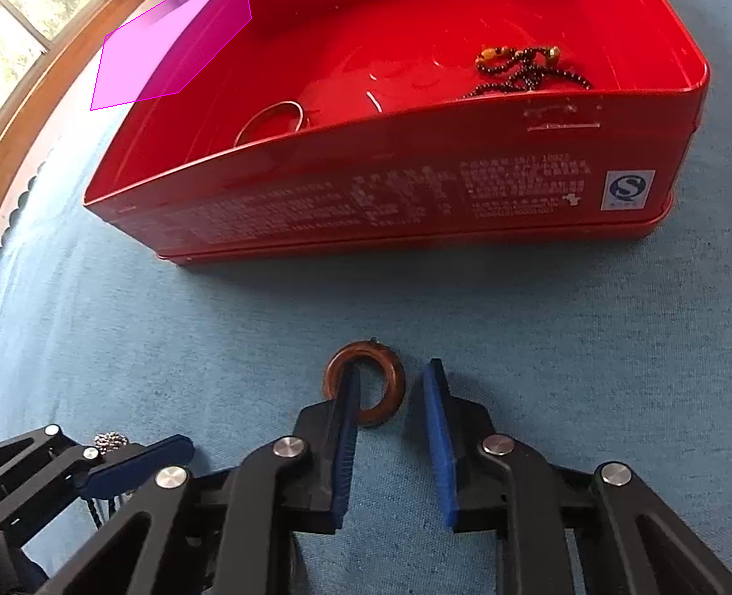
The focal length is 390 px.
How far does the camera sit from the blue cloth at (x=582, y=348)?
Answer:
around 0.107 m
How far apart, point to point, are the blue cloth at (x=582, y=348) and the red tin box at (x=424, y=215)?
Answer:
around 0.065 m
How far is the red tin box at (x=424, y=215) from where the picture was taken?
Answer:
around 0.118 m
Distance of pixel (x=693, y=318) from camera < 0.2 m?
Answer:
yes
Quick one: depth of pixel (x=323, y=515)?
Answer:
around 0.069 m
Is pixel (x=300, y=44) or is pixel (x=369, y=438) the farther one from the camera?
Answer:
pixel (x=300, y=44)
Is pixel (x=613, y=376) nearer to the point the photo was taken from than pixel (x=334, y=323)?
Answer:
yes
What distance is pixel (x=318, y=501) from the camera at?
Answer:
around 0.071 m
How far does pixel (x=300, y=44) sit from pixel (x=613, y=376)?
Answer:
around 0.278 m
